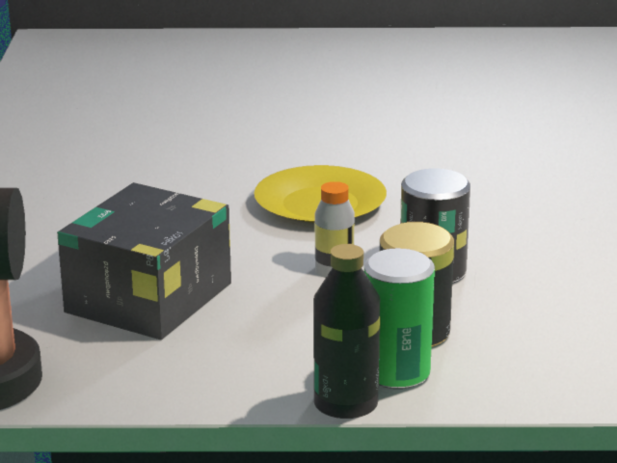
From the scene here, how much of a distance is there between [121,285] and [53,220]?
287 mm

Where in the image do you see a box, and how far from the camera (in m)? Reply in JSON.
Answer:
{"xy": [145, 259], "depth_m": 1.530}

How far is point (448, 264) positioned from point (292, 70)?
80.7 cm

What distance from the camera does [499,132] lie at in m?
2.05

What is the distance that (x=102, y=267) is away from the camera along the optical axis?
156.3 centimetres

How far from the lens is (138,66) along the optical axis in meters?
2.28

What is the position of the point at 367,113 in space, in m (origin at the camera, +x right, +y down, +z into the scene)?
(0.081, -0.162, 2.111)

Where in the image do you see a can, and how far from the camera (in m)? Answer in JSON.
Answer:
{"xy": [403, 315], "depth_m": 1.439}

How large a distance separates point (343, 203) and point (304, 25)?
0.83 metres

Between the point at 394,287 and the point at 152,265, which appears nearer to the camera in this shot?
the point at 394,287

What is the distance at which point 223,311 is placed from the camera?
161.8 centimetres

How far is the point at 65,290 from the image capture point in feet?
5.25

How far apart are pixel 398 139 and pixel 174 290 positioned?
1.837 feet

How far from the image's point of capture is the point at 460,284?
5.477 feet

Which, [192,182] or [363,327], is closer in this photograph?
[363,327]

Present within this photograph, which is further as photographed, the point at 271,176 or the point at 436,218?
the point at 271,176

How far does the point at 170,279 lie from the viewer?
5.094 ft

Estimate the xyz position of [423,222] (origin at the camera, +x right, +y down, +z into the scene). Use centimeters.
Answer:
(12.2, -1.0, 162.9)

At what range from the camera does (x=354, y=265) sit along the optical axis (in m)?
1.38
